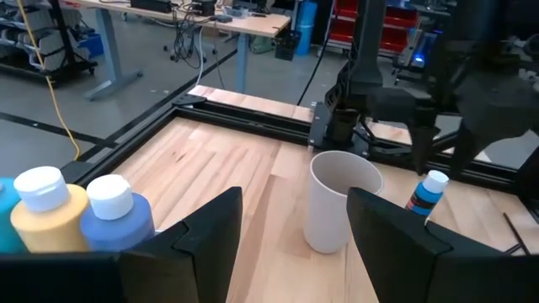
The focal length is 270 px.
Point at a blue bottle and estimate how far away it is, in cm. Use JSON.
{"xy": [118, 214], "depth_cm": 20.0}
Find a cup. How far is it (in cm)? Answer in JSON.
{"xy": [338, 200], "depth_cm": 29.1}
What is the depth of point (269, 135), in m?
0.584
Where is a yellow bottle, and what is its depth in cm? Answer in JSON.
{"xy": [46, 209], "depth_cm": 19.8}
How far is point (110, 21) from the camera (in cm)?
227.1
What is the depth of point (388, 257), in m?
0.076
